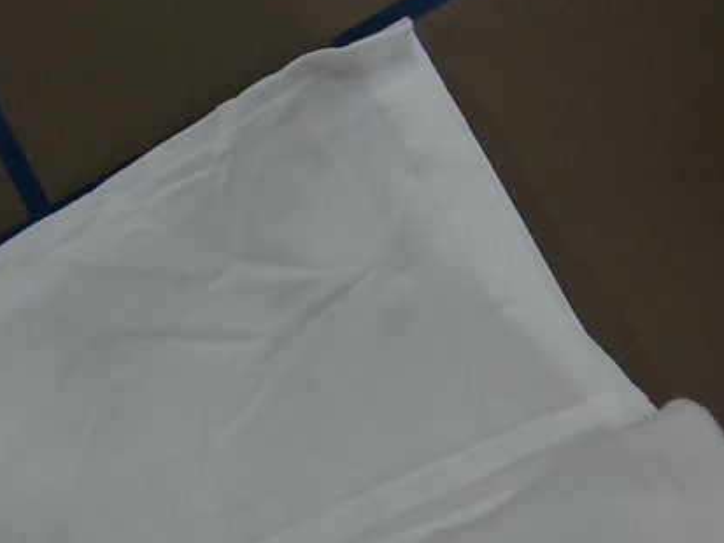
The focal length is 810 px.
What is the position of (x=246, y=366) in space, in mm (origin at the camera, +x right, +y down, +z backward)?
(-42, 35, -295)

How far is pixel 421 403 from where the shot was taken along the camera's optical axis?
290 mm

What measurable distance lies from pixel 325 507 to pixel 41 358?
0.121m

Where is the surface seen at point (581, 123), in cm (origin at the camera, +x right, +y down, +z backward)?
(7.6, -5.2, -28.9)

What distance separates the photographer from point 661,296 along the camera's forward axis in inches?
11.30

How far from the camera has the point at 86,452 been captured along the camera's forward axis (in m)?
0.302

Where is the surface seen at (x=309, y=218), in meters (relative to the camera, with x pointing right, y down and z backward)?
(-0.019, -0.019, -0.289)

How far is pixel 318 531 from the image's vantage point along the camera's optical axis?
29.2cm

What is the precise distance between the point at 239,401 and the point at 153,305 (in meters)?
0.048

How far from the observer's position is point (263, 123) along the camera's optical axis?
0.291 metres

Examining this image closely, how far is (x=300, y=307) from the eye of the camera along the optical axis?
0.291 metres

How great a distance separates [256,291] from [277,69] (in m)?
0.082

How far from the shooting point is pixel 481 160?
285mm

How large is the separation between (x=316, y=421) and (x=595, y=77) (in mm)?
156

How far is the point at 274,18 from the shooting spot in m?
0.295

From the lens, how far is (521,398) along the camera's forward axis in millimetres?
287

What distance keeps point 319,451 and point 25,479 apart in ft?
0.378

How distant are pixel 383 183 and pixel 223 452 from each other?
0.376 feet
